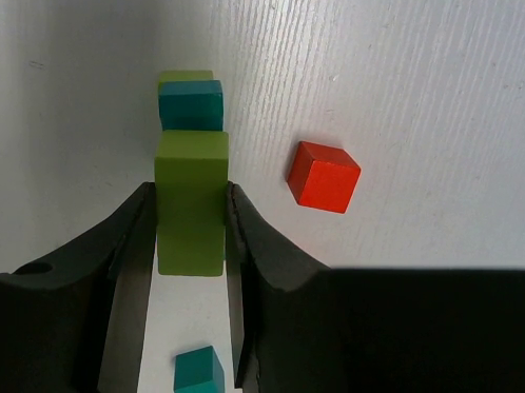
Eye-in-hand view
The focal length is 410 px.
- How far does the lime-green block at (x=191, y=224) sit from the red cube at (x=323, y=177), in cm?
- 8.0 cm
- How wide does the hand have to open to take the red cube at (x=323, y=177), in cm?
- Best guess: 3.3 cm.
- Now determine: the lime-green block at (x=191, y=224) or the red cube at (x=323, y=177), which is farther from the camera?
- My answer is the red cube.
